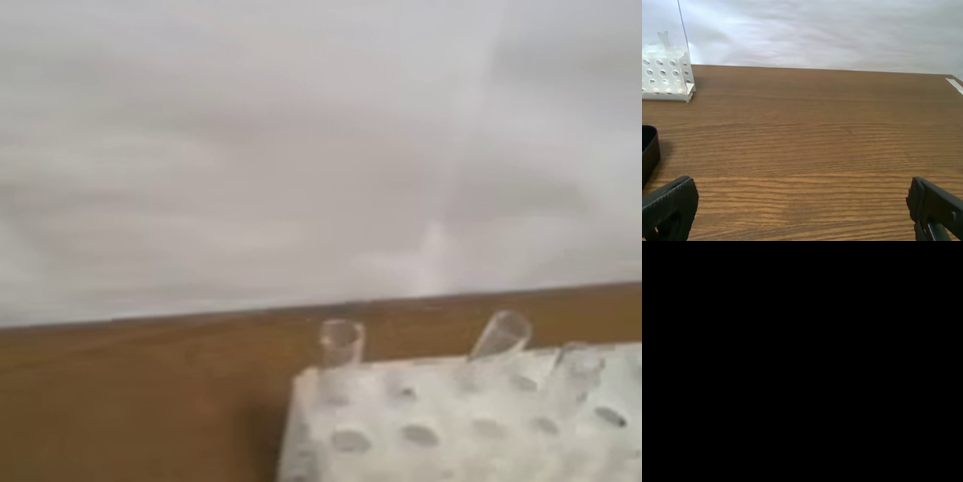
(1) depth of the spot at pixel (56,1)
(Unit: millimetres)
Solution: 350 mm.
(2) How far back from the lens is the spot at pixel (371,149)? (Unit: millimetres)
Solution: 445 mm.
(3) Depth reading at the spot at pixel (290,259)? (Unit: millimetres)
Solution: 480 mm.
(4) Compute the depth of the spot at pixel (560,98) in camera coordinates. (Unit: millimetres)
Solution: 459 mm.
(5) Quick one: the spot at pixel (300,468) nearer the lens than the spot at pixel (392,215)? Write 1 for yes and 0 for no.
Solution: 1
(6) How far does the camera sit from the spot at pixel (261,142)? (Unit: millimetres)
Solution: 424 mm.
